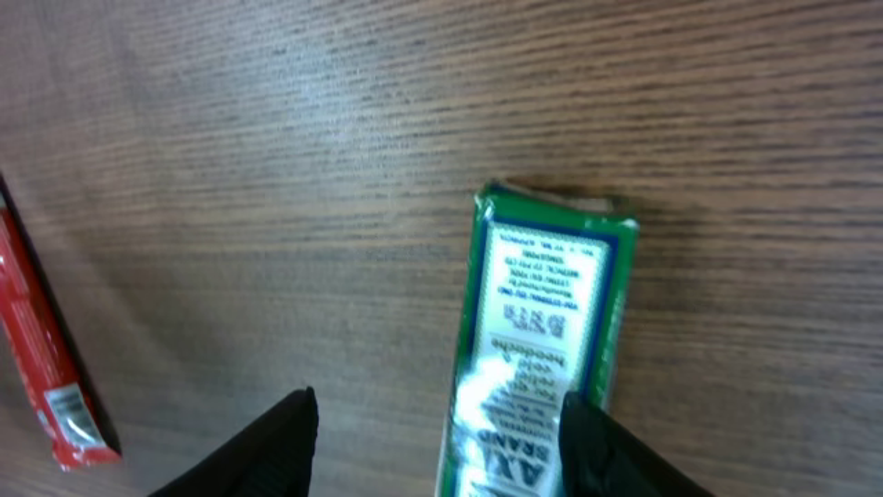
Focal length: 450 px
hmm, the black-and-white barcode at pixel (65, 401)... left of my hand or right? Confirmed: left.
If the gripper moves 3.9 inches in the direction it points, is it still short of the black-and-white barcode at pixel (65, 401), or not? No.
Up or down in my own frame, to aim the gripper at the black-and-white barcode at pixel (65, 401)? It's down.
